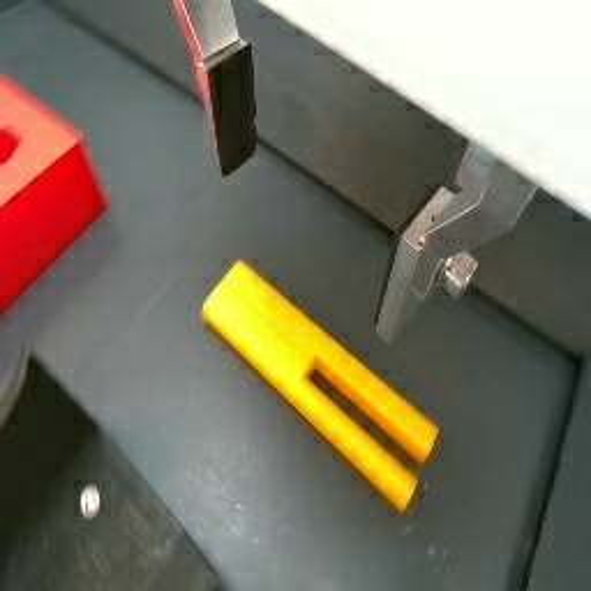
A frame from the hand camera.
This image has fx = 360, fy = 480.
Prompt: I'd like the distance from the camera to point (206, 292). In cm, please. Round it.
Response: 26

Prompt: Could you estimate how far point (425, 455) is from the camera, in cm? Round it.
Response: 20

Prompt: What is the true 3D distance from point (425, 455) to point (181, 479), in cm? Round it.
Response: 14

Prompt: Depth-wise, point (54, 155) or point (181, 479): which comes first?
Response: point (181, 479)

Prompt: From this vantage point, how far off is point (167, 86), in cm? Round it.
Response: 37

Prompt: More than 8 cm between the camera and point (222, 61)? True or false?
Response: True.

Prompt: Quick check: how far is point (54, 155) from point (206, 292), in cm? Round it.
Response: 13

Prompt: Checking: how far is point (562, 245) from my camera right now, in cm? Round it.
Response: 23

